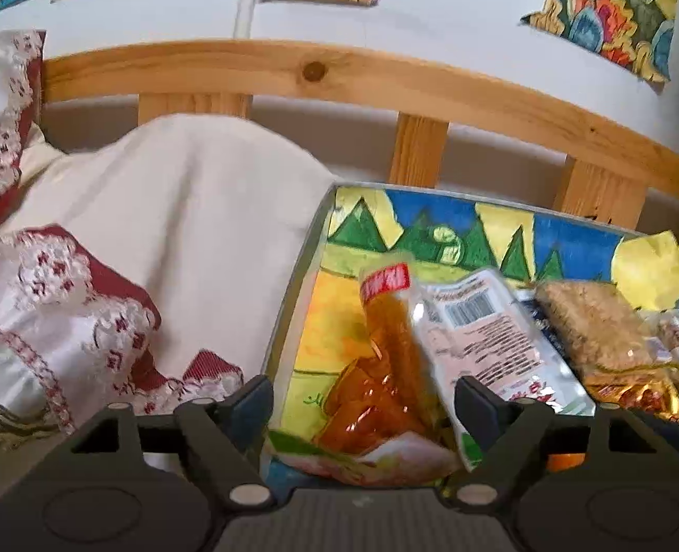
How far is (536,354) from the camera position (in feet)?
0.676

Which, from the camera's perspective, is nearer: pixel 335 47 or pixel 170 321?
pixel 170 321

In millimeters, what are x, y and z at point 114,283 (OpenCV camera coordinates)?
(-123, 3, 185)

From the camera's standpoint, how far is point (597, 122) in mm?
312

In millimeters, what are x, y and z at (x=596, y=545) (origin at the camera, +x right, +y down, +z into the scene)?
(37, 40, 37)

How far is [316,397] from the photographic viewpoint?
0.197m

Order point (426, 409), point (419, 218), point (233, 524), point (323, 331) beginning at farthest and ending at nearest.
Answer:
1. point (419, 218)
2. point (323, 331)
3. point (426, 409)
4. point (233, 524)

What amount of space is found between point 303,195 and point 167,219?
108 mm

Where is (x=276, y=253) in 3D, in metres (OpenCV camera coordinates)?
(-0.043, -0.015, 0.258)

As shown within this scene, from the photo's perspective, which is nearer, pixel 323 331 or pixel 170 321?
pixel 170 321

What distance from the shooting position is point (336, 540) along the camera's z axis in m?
0.046

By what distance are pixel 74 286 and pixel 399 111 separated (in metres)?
0.293

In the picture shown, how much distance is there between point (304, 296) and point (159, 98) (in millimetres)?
261

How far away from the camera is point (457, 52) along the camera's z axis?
356mm

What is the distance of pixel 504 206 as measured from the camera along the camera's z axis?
0.995 feet

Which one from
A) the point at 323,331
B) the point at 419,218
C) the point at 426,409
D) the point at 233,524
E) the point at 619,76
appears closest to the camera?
the point at 233,524

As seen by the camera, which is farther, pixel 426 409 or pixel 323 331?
pixel 323 331

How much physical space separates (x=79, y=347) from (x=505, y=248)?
301 mm

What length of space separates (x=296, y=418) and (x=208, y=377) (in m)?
0.049

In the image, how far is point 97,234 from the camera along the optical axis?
205 mm

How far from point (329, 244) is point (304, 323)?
0.267ft

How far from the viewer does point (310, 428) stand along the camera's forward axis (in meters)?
0.182

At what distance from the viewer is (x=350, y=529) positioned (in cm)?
4.9
